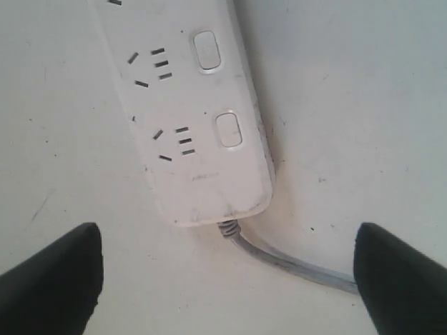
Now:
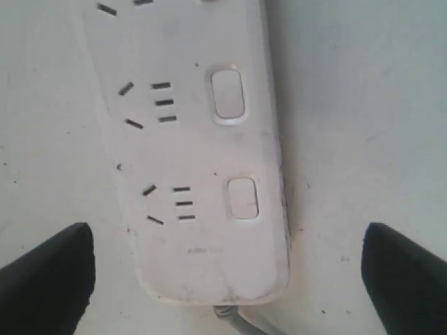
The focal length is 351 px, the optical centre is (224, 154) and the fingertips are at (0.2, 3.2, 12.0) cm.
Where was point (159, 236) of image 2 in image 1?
[169, 171]
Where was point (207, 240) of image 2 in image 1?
[206, 168]
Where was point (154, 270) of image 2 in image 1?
[169, 199]
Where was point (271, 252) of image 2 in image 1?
[255, 170]
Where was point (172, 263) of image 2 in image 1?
[182, 191]
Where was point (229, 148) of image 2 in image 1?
[213, 92]
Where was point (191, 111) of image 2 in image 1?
[182, 67]
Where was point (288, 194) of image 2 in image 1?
[268, 132]
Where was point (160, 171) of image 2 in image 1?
[165, 117]
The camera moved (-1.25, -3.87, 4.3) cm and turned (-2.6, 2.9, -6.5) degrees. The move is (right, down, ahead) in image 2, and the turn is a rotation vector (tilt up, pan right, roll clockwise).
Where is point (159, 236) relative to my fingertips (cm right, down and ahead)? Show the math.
In image 1: (169, 171)
Lens distortion: small
Corrected for the turn = (169, 171) rotated by (2.6, -2.9, 6.5) degrees = (150, 148)
Disparity in y = 148 - 236 = -88 px
Pixels from centre = 148 - 154 = -6 px
Depth = (focal length × move down - pixels from centre × move ahead) / disparity = (351 × (-3.87) - (-6) × 4.3) / (-88) = (-1358.37 - (-25.8)) / (-88) = -1332.57 / (-88) = 15.1 cm
Right of the camera = (x - centre x) × depth / focal length = (159 - 224) × 15.1 / 351 = -2.8 cm
Down from the camera = (y - centre y) × depth / focal length = (236 - 154) × 15.1 / 351 = 3.5 cm
From the fingertips = (right, down, depth) - fingertips = (-2.8, 3.5, 15.1) - (0.2, 3.2, 12.0) = (-3.0, 0.3, 3.1) cm
Between the fingers? no
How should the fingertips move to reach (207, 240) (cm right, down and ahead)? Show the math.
In image 1: (206, 168)
Lens distortion: small
Corrected for the turn = (206, 168) rotated by (2.6, -2.9, 6.5) degrees = (188, 149)
Disparity in y = 149 - 240 = -91 px
Pixels from centre = 149 - 154 = -5 px
Depth = (focal length × move down - pixels from centre × move ahead) / disparity = (351 × (-3.87) - (-5) × 4.3) / (-91) = (-1358.37 - (-21.5)) / (-91) = -1336.87 / (-91) = 14.7 cm
Right of the camera = (x - centre x) × depth / focal length = (207 - 224) × 14.7 / 351 = -0.7 cm
Down from the camera = (y - centre y) × depth / focal length = (240 - 154) × 14.7 / 351 = 3.6 cm
From the fingertips = (right, down, depth) - fingertips = (-0.7, 3.6, 14.7) - (0.2, 3.2, 12.0) = (-0.9, 0.4, 2.7) cm
Between the fingers? no
